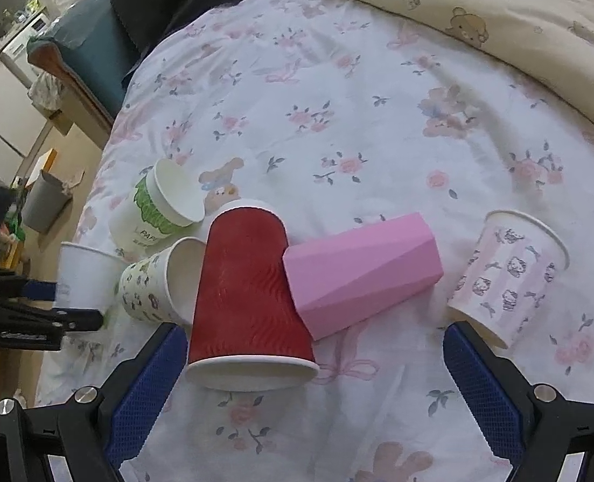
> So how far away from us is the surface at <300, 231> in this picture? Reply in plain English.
The depth of the surface at <300, 231> is 28.1 cm.
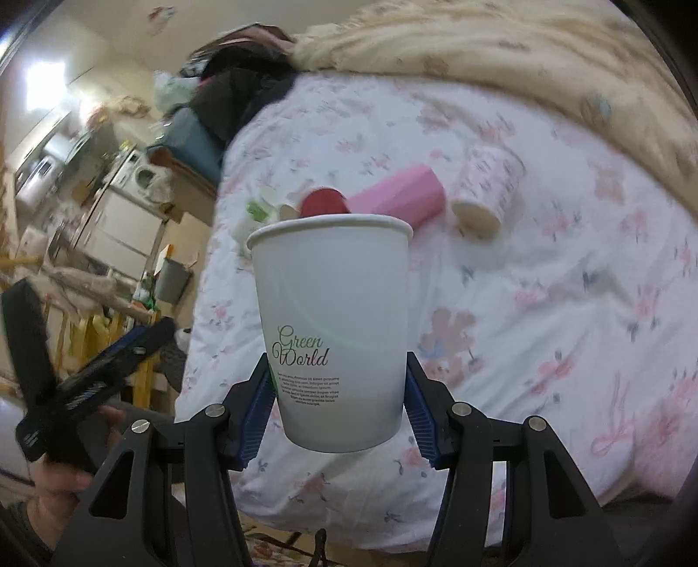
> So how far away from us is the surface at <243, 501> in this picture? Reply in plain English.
The depth of the surface at <243, 501> is 23.1 cm.
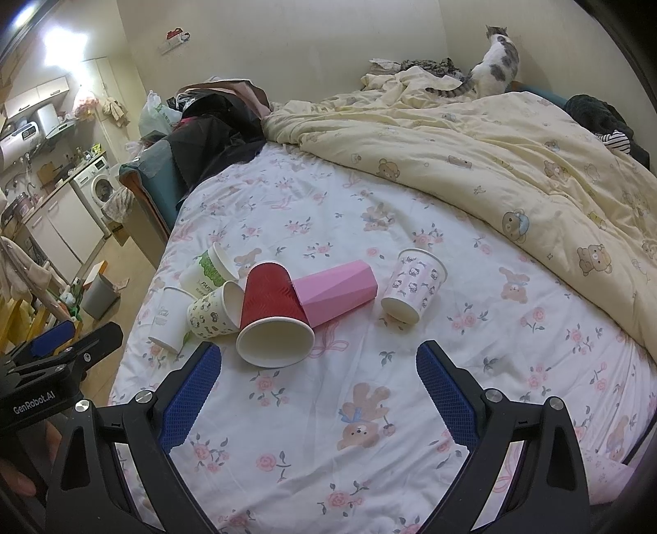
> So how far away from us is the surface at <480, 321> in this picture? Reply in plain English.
The depth of the surface at <480, 321> is 25.8 cm.
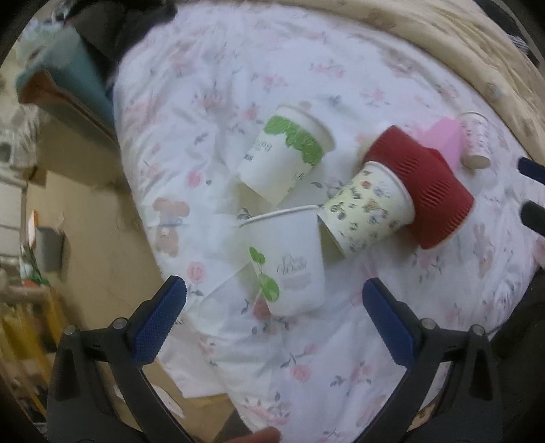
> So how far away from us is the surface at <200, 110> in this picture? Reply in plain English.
The depth of the surface at <200, 110> is 24.6 cm.
